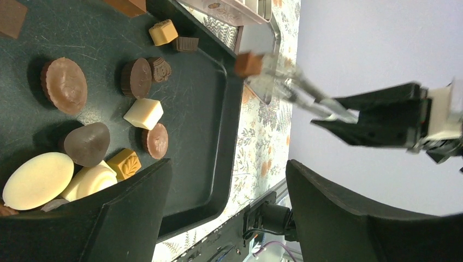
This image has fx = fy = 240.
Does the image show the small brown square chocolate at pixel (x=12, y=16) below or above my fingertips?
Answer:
Above
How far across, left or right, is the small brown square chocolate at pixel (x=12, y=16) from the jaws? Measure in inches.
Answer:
Left 4.7 inches
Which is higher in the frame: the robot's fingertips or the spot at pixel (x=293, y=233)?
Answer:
The robot's fingertips
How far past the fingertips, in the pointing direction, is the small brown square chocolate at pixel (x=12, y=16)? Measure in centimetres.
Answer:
4.9 centimetres
